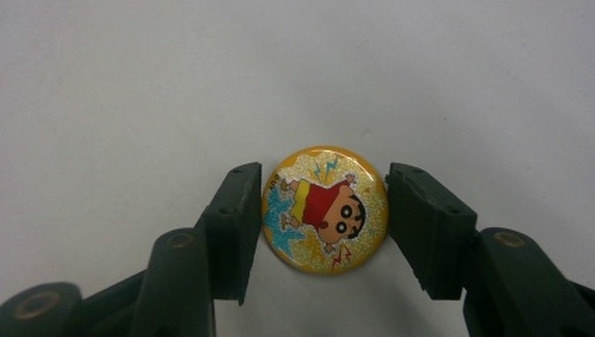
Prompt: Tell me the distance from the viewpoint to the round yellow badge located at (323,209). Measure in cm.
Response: 9 cm, roughly.

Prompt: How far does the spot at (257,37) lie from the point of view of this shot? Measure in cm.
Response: Somewhere near 12 cm.

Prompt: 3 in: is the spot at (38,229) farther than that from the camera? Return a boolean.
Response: True

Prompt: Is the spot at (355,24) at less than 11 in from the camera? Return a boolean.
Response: True

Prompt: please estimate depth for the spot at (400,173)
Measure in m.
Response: Approximately 0.09 m.

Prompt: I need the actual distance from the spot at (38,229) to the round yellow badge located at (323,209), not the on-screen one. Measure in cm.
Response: About 11 cm apart.

